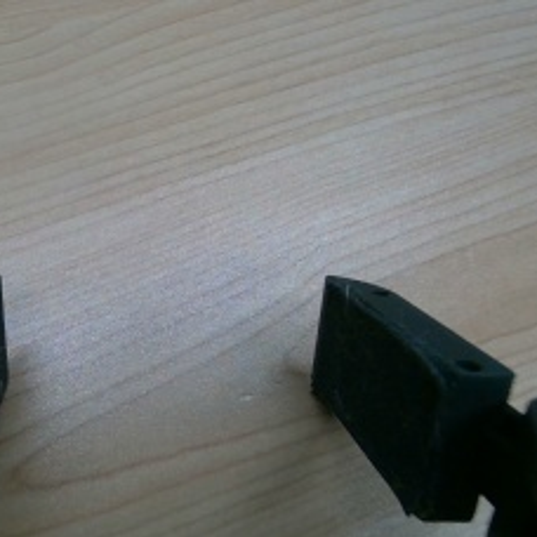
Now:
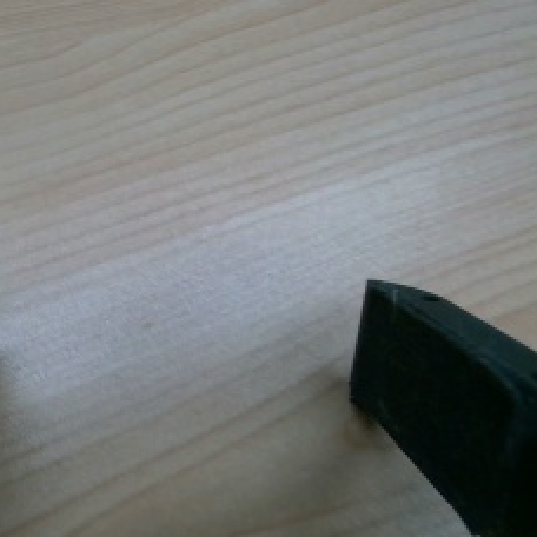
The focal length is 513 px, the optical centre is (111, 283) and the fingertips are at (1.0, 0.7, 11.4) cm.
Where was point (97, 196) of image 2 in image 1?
[63, 163]
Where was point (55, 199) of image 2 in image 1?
[23, 165]
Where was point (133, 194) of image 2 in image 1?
[95, 160]
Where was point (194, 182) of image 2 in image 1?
[151, 149]
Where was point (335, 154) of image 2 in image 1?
[282, 123]
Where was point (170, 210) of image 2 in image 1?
[130, 173]
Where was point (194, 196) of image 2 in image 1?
[151, 161]
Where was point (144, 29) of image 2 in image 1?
[108, 15]
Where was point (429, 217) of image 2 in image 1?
[366, 177]
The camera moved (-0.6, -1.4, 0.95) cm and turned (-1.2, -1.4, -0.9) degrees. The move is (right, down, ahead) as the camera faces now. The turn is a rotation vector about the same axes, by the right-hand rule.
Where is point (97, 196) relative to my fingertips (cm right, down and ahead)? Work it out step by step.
Same point in image 1: (63, 163)
Lens distortion: small
With the camera's turn undone = (63, 163) rotated by (1.2, 1.4, 0.9) degrees = (77, 151)
Parallax in y = 151 − 196 = -45 px
Pixels from centre = 151 − 283 = -132 px
Depth = (focal length × move down − pixels from centre × move ahead) ÷ parallax = (513 × (-1.4) − (-132) × 0.95) ÷ (-45) = (-718.2 − (-125.4)) ÷ (-45) = -592.8 ÷ (-45) = 13.2 cm
Right of the camera = (x − centre x) × depth ÷ focal length = (97 − 111) × 13.2 ÷ 513 = -0.4 cm
Down from the camera = (y − centre y) × depth ÷ focal length = (196 − 283) × 13.2 ÷ 513 = -2.2 cm
Offset = (right, down, depth) − fingertips = (-0.4, -2.2, 13.2) − (1.0, 0.7, 11.4) = (-1.4, -2.9, 1.8) cm
Between the fingers? no
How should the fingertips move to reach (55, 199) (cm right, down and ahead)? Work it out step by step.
Same point in image 1: (23, 165)
Lens distortion: small
With the camera's turn undone = (23, 165) rotated by (1.2, 1.4, 0.9) degrees = (37, 153)
Parallax in y = 153 − 199 = -46 px
Pixels from centre = 153 − 283 = -130 px
Depth = (focal length × move down − pixels from centre × move ahead) ÷ parallax = (513 × (-1.4) − (-130) × 0.95) ÷ (-46) = (-718.2 − (-123.5)) ÷ (-46) = -594.7 ÷ (-46) = 12.9 cm
Right of the camera = (x − centre x) × depth ÷ focal length = (55 − 111) × 12.9 ÷ 513 = -1.4 cm
Down from the camera = (y − centre y) × depth ÷ focal length = (199 − 283) × 12.9 ÷ 513 = -2.1 cm
Offset = (right, down, depth) − fingertips = (-1.4, -2.1, 12.9) − (1.0, 0.7, 11.4) = (-2.4, -2.8, 1.5) cm
Between the fingers? no
